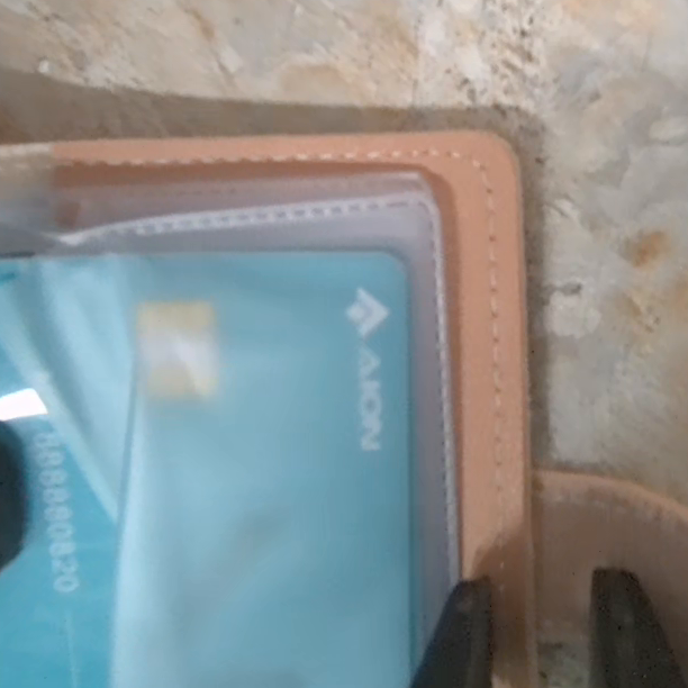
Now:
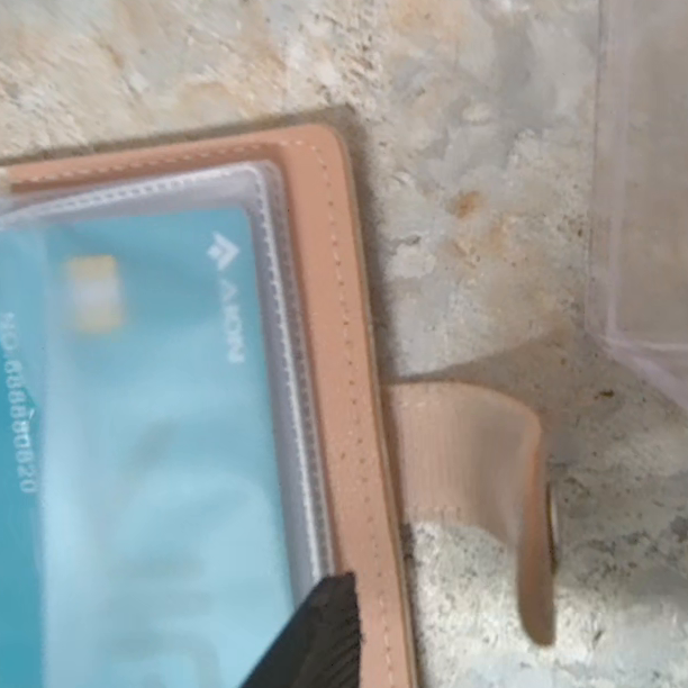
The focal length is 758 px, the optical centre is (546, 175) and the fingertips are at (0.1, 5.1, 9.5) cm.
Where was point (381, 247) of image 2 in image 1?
[535, 296]
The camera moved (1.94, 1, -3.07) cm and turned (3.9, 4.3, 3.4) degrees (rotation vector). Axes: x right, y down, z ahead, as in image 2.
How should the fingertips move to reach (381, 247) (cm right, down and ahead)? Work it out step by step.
Same point in image 1: (535, 296)
Lens distortion: small
With the camera's turn undone = (535, 296) rotated by (-3.9, -4.3, -3.4) degrees = (486, 352)
Disparity in x = 486 - 381 = 105 px
Pixels from centre = 486 - 546 = -60 px
Depth = (focal length × move right - pixels from centre × move ahead) / disparity = (758 × 1.94 - (-60) × (-3.07)) / 105 = (1470.52 - 184.2) / 105 = 1286.32 / 105 = 12.3 cm
Right of the camera = (x - centre x) × depth / focal length = (381 - 546) × 12.3 / 758 = -2.7 cm
Down from the camera = (y - centre y) × depth / focal length = (247 - 175) × 12.3 / 758 = 1.2 cm
From the fingertips = (right, down, depth) - fingertips = (-2.7, 1.2, 12.3) - (0.1, 5.1, 9.5) = (-2.8, -3.9, 2.8) cm
Between the fingers? no
